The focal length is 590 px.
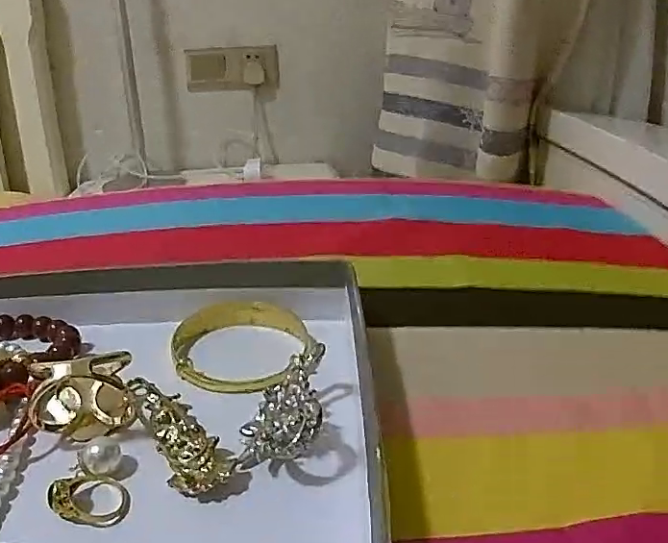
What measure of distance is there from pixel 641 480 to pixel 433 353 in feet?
0.368

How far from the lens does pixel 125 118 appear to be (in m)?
1.125

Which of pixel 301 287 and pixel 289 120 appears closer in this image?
pixel 301 287

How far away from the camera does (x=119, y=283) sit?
279 mm

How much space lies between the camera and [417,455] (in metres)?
0.208

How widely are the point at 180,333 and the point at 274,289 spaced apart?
0.165 ft

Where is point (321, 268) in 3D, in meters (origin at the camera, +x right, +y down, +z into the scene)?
(-0.006, -0.001, 0.281)

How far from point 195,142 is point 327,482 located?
106.6 centimetres

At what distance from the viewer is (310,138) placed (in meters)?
1.189

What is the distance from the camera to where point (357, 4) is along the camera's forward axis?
3.590ft

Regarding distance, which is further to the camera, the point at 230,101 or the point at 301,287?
the point at 230,101

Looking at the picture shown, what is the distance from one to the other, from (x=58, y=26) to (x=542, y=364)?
1123mm

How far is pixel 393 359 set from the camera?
0.877 feet

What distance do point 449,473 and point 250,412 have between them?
79 mm

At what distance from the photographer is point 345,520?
0.575 ft

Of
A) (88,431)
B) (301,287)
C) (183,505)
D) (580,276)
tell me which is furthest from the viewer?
(580,276)

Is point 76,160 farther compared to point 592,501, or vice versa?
point 76,160

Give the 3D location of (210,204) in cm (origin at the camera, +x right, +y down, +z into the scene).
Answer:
(-9.6, -5.5, 47.0)

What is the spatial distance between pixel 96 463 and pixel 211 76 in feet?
3.457

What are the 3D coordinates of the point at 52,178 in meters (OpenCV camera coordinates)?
(-0.551, -0.211, 1.100)

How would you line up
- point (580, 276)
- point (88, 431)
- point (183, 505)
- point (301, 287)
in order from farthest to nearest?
point (580, 276), point (301, 287), point (88, 431), point (183, 505)

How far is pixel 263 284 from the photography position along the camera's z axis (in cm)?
28.3

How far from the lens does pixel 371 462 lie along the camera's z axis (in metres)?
0.171
